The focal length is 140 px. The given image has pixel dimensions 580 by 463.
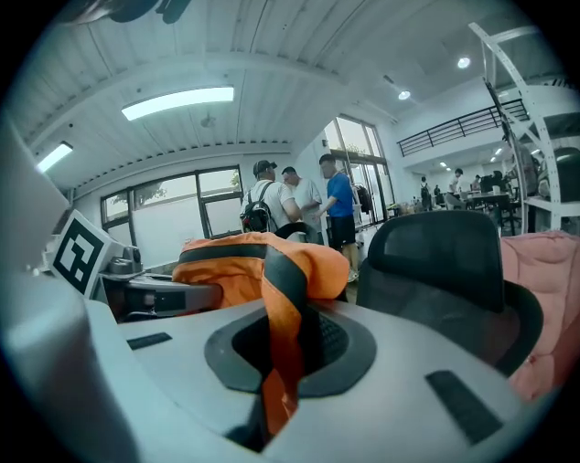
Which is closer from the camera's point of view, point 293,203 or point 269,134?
point 293,203

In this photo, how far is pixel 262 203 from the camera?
1213mm

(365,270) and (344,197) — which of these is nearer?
(365,270)

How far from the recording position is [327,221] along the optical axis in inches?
123.13

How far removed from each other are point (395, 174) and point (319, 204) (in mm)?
5876

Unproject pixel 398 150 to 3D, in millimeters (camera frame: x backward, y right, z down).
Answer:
(-4978, 5157, -3874)

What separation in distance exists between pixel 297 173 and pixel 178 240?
332.4 centimetres

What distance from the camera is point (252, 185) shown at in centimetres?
303.0

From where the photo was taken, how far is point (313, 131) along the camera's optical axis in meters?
2.35

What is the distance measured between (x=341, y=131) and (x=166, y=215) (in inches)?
238.30

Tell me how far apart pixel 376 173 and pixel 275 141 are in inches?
172.43

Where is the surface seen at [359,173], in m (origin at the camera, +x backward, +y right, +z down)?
(-4.528, 2.529, -2.113)

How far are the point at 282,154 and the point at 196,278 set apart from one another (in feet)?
11.93

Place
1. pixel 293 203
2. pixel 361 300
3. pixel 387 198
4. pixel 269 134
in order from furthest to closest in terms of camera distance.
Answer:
pixel 387 198
pixel 269 134
pixel 293 203
pixel 361 300

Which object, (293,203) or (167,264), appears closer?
(293,203)

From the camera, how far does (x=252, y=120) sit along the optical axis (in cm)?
201.9

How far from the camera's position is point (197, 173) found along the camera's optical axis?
8.982ft

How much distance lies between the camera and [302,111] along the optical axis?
201.2cm

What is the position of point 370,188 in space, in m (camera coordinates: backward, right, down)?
(-4.744, 3.078, -1.653)

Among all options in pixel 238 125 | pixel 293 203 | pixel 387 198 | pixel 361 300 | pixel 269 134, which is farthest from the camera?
pixel 387 198

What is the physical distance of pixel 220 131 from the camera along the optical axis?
6.937ft

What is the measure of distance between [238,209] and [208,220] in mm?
754

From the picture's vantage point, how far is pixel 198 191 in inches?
109.93
